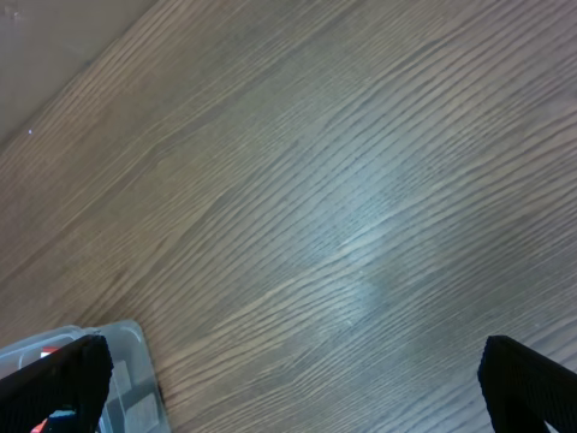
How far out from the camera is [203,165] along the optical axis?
17.75 inches

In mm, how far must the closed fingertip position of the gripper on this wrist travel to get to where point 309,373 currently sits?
340

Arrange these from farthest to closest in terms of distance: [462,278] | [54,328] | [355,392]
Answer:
[54,328]
[355,392]
[462,278]

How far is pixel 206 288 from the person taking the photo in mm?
445

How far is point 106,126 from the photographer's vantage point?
1.613 ft

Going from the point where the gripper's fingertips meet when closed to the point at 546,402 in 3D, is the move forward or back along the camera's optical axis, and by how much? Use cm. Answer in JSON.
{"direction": "back", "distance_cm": 2.4}

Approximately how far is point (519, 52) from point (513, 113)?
0.06 metres

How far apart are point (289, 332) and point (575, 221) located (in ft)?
0.95

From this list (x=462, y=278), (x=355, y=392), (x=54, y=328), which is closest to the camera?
(x=462, y=278)

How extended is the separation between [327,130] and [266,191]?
93 mm

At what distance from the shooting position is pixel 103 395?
0.308 feet

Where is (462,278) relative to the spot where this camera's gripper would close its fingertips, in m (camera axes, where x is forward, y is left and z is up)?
(0.275, -0.165, -0.024)

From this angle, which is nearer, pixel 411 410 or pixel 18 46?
pixel 411 410

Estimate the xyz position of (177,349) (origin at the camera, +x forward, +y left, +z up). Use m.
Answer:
(0.452, 0.129, -0.154)

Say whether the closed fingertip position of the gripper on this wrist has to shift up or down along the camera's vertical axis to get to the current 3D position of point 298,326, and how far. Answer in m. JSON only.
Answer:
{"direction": "down", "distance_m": 0.082}

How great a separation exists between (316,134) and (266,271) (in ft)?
0.52

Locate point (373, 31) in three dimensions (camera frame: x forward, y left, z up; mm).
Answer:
(400, -88, 191)

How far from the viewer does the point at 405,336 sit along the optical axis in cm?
38.2

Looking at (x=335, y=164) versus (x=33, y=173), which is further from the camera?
(x=33, y=173)

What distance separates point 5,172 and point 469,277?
598 mm

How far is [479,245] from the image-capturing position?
366 mm

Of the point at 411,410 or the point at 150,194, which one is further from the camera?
the point at 150,194

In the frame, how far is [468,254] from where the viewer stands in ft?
1.21

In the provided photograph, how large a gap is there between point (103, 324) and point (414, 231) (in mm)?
384

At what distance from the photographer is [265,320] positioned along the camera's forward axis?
0.42 metres

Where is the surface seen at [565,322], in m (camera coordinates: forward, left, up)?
(0.344, -0.248, -0.095)

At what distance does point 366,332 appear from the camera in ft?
1.29
